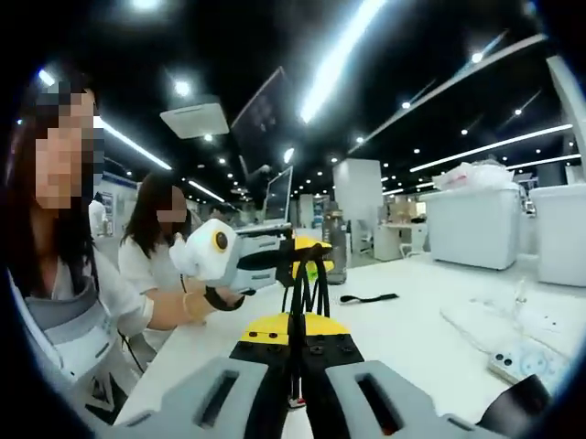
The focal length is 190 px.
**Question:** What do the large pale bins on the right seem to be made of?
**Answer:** They seem to be made of plastic.

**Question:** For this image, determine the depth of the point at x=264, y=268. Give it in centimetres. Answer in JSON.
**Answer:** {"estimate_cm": 23.8}

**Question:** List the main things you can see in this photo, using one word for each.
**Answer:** People, gripper, table, strap, bins, bottle, lights, screens, cable

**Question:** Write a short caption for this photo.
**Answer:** Two people beside a robot gripper

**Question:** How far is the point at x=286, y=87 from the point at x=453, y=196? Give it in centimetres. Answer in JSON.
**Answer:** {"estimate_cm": 76.7}

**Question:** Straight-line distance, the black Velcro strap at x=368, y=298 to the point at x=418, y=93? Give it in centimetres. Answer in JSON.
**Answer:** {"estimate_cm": 345.8}

